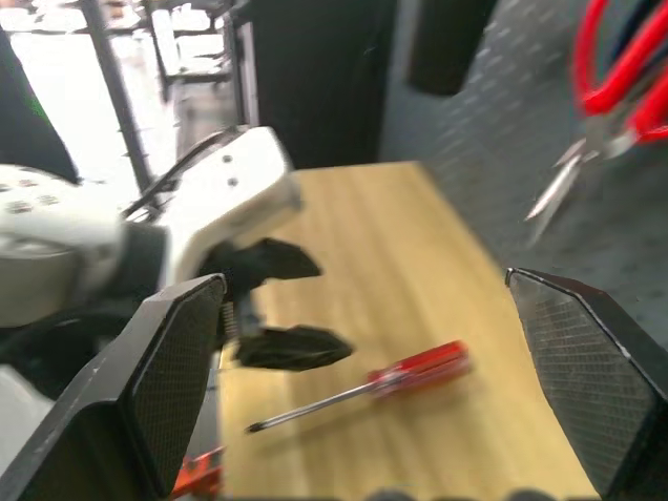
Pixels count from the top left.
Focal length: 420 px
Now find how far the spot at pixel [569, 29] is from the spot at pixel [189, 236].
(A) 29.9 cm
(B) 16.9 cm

A

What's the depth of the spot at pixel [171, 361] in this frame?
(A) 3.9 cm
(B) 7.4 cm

B

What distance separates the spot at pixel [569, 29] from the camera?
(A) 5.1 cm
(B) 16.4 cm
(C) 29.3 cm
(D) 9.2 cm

C

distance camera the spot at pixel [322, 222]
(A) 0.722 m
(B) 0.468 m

B

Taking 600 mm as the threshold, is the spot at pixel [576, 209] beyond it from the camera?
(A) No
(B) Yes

A

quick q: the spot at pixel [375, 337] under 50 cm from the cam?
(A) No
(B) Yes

B

